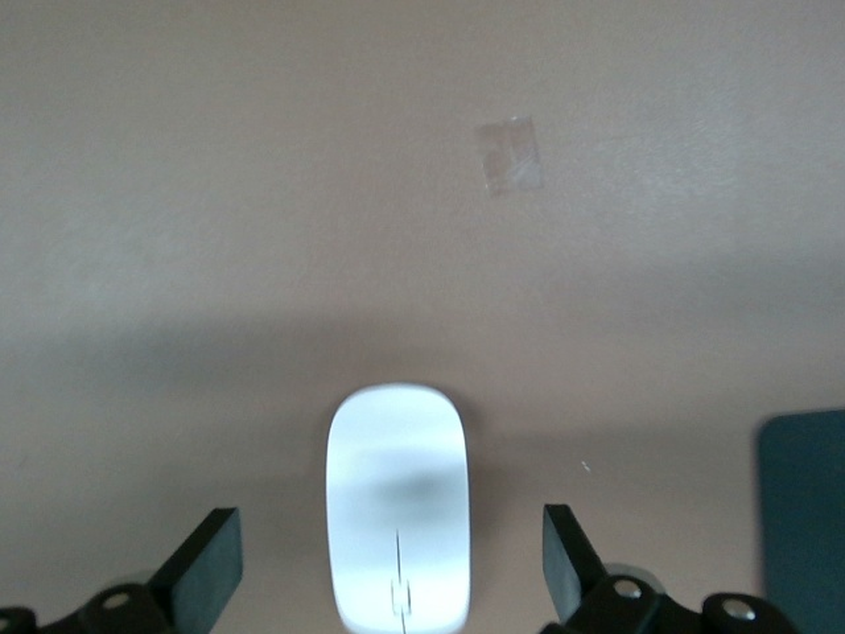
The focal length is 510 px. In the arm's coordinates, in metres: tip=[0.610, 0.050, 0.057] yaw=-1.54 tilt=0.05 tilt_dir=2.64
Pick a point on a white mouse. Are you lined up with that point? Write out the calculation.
White mouse: at (398, 481)
Where the gripper would land: (403, 462)
Offset right in the image ≈ -0.002 m
Offset up in the image ≈ -0.008 m
Image right, in the arm's axes = (cos(yaw), sin(yaw)) = (cos(-1.54), sin(-1.54)) = (0.031, -1.000)
Image up, in the arm's axes = (-sin(yaw), cos(yaw)) = (1.000, 0.031)
Move = offset right × image right + offset up × image up = -0.002 × (0.031, -1.000) + (-0.008) × (1.000, 0.031) = (-0.008, 0.002) m
New position = tip + move = (0.610, 0.050) + (-0.008, 0.002) = (0.602, 0.052) m
Distance to move = √((-0.008)² + 0.002²) = 0.008 m
Lined up (within 0.02 m)? 0.008 < 0.02, so yes
